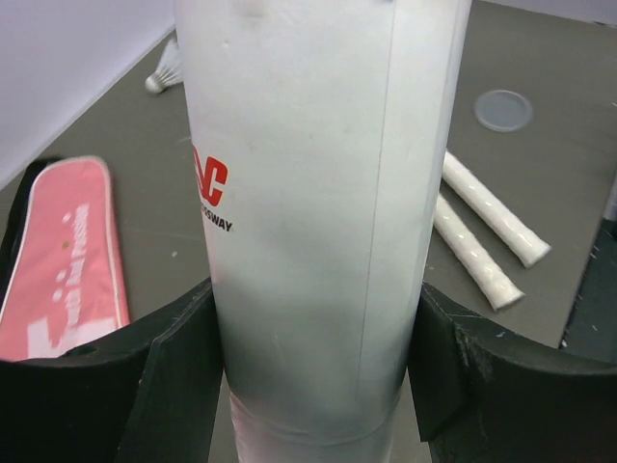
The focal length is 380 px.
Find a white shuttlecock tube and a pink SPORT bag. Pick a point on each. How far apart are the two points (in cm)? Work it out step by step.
White shuttlecock tube: at (487, 274), depth ≈ 36.7 cm
Pink SPORT bag: at (65, 298), depth ≈ 41.3 cm
Difference across the image ≈ 44.7 cm
Depth difference = 41.3 − 36.7 = 4.6 cm
Total distance = √(difference across the image² + depth difference²) = √(44.7² + 4.6²) = 44.9 cm
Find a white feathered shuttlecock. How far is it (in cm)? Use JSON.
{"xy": [168, 74], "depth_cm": 56.9}
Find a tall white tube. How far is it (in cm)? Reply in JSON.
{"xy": [320, 98], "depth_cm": 6.3}
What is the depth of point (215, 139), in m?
0.07
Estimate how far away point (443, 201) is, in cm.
41.7
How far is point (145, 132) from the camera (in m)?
0.55
